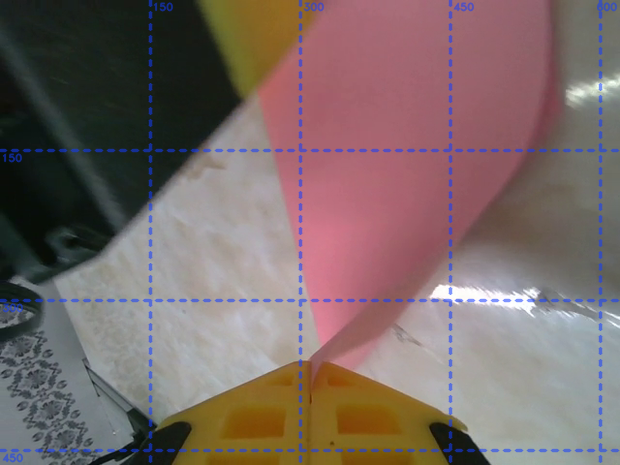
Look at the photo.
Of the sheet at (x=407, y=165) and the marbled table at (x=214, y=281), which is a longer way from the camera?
marbled table
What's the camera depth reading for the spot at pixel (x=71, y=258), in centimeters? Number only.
7.2
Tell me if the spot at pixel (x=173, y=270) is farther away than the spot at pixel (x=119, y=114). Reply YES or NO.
YES
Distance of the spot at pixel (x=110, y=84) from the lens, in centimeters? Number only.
5.8
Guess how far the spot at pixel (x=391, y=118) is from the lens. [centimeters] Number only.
11.2
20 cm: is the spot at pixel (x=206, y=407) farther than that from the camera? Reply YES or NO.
NO
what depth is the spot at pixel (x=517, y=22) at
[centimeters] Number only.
8.3
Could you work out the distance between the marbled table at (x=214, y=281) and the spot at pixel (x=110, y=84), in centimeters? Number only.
16.9
